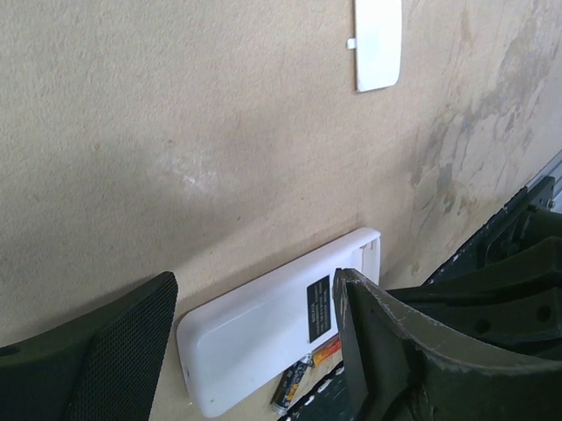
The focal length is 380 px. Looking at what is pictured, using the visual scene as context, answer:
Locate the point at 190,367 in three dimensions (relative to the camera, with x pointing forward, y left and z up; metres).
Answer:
(0.159, 0.039, -0.067)

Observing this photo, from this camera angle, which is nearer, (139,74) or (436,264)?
(139,74)

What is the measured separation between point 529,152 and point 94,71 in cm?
45.9

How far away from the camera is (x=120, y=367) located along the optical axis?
3.65 inches

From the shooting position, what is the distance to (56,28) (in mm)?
110

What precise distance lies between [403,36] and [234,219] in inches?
5.84

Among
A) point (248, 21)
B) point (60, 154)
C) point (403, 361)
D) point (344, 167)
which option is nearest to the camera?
point (403, 361)

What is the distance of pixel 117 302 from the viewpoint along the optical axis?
0.347 ft

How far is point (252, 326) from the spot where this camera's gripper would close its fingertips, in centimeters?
3.6

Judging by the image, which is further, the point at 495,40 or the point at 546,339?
the point at 495,40

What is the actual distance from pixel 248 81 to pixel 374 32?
0.083 metres

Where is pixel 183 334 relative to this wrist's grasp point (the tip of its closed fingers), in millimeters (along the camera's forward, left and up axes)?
(11, 33, -27)

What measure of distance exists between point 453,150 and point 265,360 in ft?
0.722

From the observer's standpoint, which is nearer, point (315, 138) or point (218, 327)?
point (218, 327)

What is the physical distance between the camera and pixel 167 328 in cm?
13.3

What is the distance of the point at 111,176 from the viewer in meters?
0.131

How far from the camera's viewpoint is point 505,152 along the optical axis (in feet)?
1.230

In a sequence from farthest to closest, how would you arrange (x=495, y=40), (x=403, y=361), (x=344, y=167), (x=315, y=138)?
1. (x=495, y=40)
2. (x=344, y=167)
3. (x=315, y=138)
4. (x=403, y=361)

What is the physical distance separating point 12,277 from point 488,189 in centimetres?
38.8

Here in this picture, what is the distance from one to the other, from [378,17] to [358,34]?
0.052ft

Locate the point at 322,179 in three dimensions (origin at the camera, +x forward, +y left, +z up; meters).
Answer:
(0.203, -0.022, 0.017)

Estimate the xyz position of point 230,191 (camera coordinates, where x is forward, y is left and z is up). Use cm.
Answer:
(16.5, 2.2, 0.8)

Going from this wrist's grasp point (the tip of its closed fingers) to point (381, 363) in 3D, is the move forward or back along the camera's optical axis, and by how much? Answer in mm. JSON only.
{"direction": "back", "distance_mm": 56}

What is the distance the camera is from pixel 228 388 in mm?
171

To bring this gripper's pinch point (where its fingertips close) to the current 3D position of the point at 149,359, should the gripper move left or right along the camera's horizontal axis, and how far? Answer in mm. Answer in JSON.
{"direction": "left", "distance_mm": 32}

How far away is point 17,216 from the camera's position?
0.115m

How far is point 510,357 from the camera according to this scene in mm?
65
